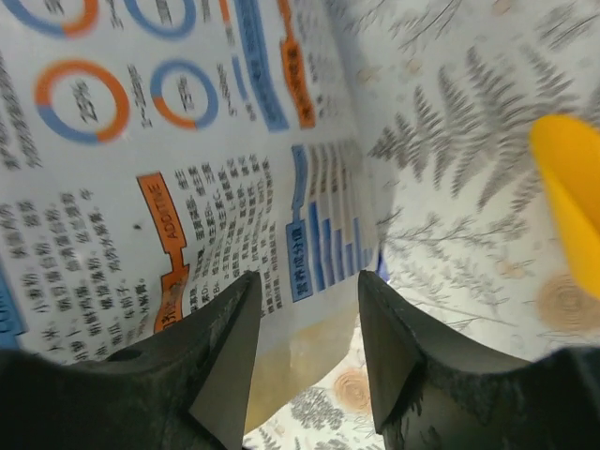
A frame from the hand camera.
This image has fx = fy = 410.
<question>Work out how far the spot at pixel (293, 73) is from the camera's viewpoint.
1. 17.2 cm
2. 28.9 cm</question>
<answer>1.</answer>
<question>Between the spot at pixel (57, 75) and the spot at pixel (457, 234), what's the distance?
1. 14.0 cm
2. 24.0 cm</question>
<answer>2.</answer>
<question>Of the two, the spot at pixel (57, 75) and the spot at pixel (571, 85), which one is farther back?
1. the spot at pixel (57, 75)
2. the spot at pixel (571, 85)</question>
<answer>2.</answer>
